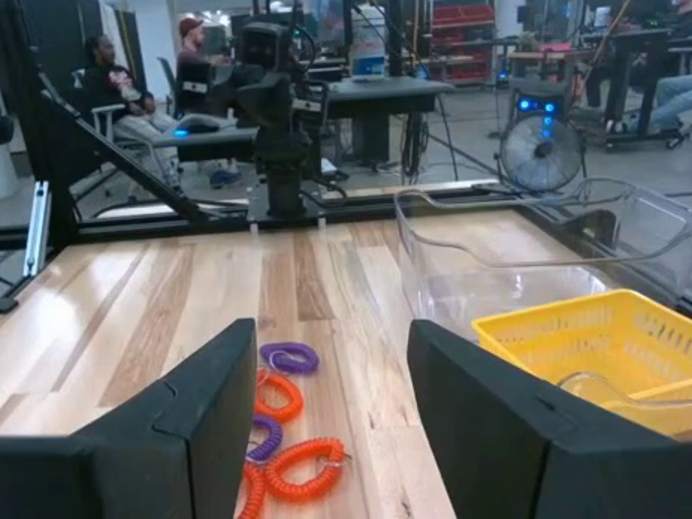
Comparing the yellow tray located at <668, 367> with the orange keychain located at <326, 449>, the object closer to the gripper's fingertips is the orange keychain.
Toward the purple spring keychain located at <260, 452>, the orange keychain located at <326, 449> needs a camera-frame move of 47 mm left, 1 mm down and 2 mm back.
